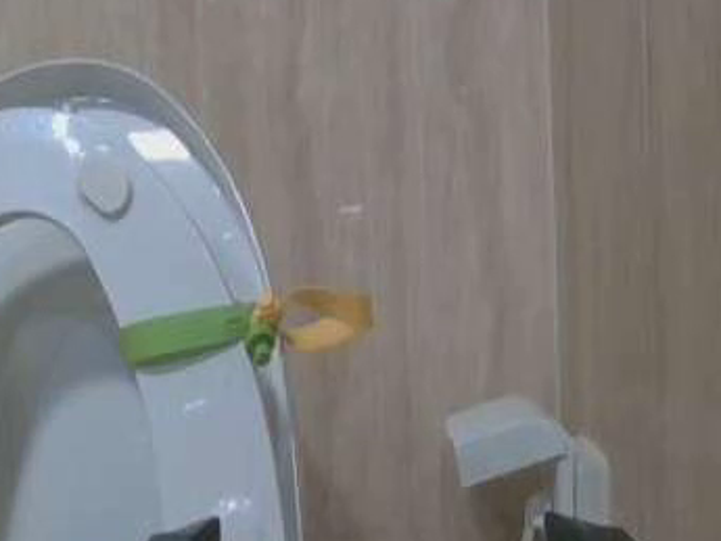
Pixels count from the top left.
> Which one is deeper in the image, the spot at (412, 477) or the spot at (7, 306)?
spot at (412, 477)
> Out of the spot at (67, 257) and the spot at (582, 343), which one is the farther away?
spot at (582, 343)
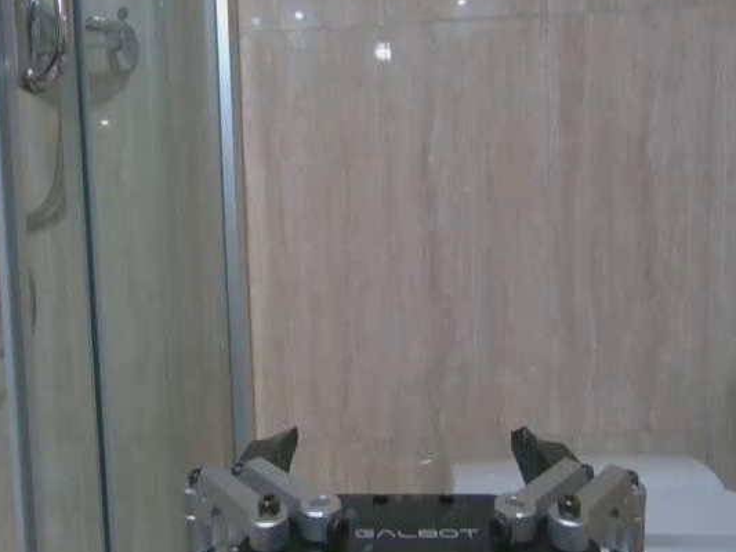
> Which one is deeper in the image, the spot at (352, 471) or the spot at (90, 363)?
spot at (352, 471)
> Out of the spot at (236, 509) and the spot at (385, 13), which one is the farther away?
spot at (385, 13)
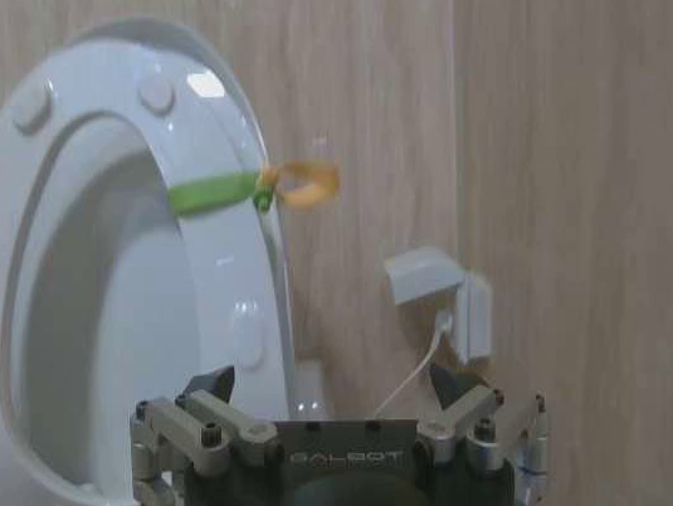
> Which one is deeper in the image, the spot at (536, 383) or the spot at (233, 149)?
spot at (536, 383)
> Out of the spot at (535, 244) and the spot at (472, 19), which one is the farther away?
spot at (472, 19)
